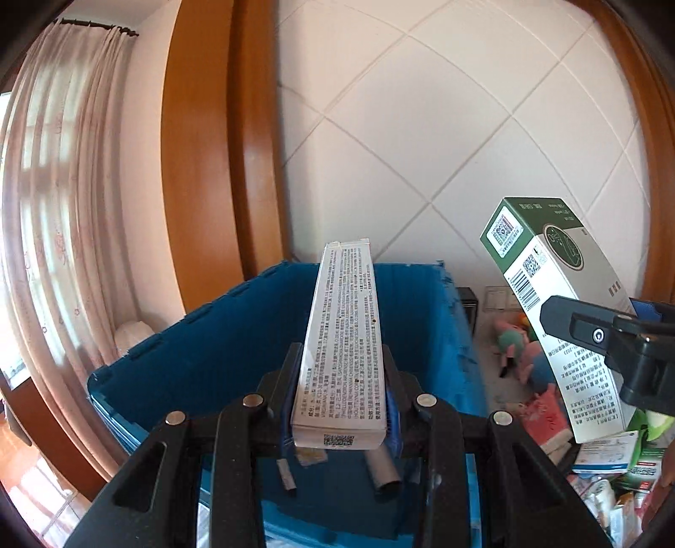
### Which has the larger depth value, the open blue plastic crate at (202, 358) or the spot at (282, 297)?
The spot at (282, 297).

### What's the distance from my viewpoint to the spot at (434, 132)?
62.1 centimeters.

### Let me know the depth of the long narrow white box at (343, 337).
11.1 centimeters.

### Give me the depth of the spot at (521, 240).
10.6 centimeters.

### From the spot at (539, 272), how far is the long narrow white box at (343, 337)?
10.1 centimeters.

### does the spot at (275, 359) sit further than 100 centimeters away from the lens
No.

